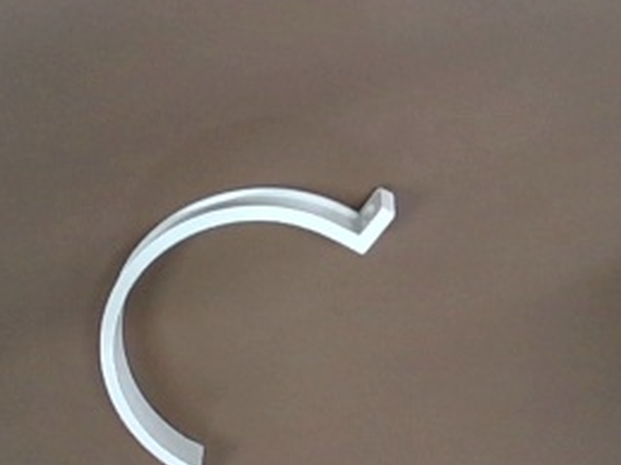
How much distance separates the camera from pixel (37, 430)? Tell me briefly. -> Estimated at 487 millimeters.
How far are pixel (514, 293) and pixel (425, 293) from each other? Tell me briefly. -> My estimate is 44 millimeters.
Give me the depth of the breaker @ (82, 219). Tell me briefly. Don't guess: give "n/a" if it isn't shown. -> n/a
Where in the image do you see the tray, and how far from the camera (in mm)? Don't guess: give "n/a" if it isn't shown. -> n/a
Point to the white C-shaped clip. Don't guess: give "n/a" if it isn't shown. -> (121, 331)
